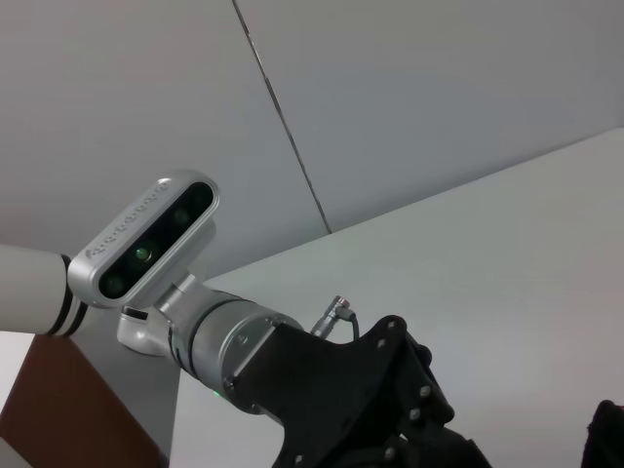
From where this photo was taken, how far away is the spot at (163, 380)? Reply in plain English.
In camera coordinates, the spot at (163, 380) has a depth of 880 mm.
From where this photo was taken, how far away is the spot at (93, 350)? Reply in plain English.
In camera coordinates, the spot at (93, 350) has a depth of 838 mm.
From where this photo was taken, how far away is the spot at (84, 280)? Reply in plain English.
In camera coordinates, the spot at (84, 280) has a depth of 266 mm.
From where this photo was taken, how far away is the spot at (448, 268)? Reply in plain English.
In camera coordinates, the spot at (448, 268) has a depth of 620 mm.
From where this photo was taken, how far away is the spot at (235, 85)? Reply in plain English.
In camera coordinates, the spot at (235, 85) has a depth of 658 mm.
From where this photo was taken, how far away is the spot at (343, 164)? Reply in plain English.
In camera coordinates, the spot at (343, 164) has a depth of 721 mm.
